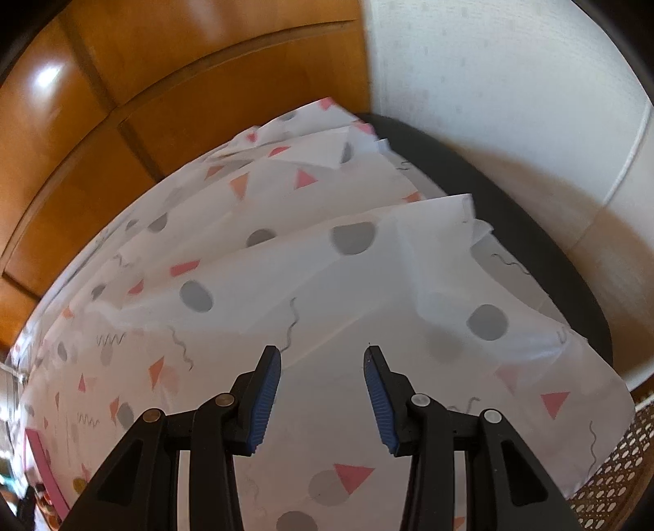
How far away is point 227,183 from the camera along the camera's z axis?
24.9 cm

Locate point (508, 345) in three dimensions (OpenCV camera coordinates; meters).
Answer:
(0.134, 0.043, 0.140)

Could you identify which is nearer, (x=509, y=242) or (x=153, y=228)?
(x=509, y=242)

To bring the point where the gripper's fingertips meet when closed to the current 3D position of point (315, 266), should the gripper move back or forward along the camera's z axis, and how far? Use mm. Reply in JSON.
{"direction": "forward", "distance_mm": 46}

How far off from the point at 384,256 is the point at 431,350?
0.08 m

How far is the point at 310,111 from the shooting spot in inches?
9.38

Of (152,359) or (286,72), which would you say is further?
(286,72)

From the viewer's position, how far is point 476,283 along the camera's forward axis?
16.9 centimetres

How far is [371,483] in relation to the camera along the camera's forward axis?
13.2cm

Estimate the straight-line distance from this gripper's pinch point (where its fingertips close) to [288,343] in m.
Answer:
0.06

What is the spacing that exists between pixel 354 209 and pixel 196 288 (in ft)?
0.55

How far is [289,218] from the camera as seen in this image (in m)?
0.25

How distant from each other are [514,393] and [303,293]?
185 millimetres

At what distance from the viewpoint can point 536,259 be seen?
0.614ft

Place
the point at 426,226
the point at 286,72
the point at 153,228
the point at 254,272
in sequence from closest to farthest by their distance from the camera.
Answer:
the point at 426,226 → the point at 254,272 → the point at 153,228 → the point at 286,72

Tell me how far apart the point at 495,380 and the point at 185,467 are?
0.26 m

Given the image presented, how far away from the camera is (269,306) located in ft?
0.63

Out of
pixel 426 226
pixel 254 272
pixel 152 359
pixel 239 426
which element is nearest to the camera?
pixel 239 426

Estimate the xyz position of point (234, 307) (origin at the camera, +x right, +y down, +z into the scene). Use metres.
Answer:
(-0.070, 0.018, 0.193)

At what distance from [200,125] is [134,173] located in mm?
121

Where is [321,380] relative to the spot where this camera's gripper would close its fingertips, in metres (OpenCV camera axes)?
(-0.001, 0.032, 0.042)

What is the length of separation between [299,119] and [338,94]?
164 mm

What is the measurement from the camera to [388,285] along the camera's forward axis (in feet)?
0.58

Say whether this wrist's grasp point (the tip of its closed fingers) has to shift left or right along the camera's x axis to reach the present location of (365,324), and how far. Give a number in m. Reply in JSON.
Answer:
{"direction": "right", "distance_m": 0.032}

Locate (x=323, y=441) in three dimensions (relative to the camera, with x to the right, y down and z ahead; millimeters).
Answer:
(1, 110, 153)

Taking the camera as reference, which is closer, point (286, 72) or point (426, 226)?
point (426, 226)

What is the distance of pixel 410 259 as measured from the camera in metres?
0.16
